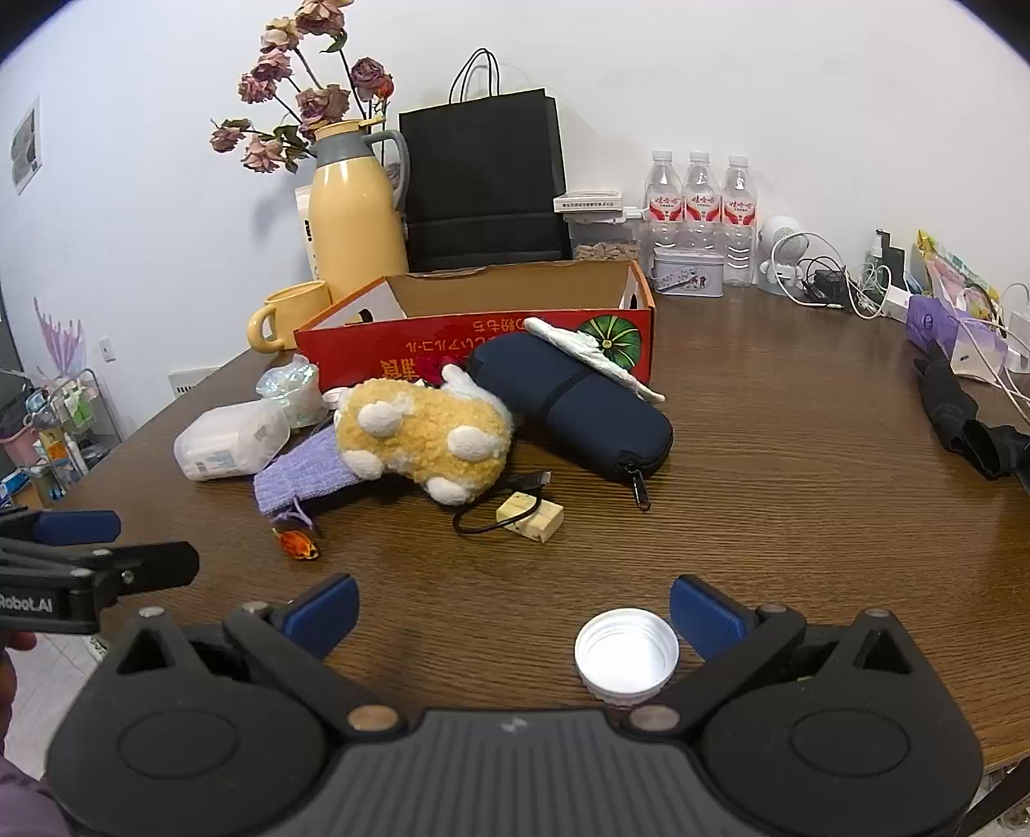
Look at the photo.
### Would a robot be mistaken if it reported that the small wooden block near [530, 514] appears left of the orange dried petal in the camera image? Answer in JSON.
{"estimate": "yes"}

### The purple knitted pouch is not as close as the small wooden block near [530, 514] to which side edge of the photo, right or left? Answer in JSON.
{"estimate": "right"}

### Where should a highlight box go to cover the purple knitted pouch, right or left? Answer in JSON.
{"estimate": "left"}

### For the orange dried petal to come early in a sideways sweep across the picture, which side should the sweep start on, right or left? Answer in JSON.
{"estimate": "left"}

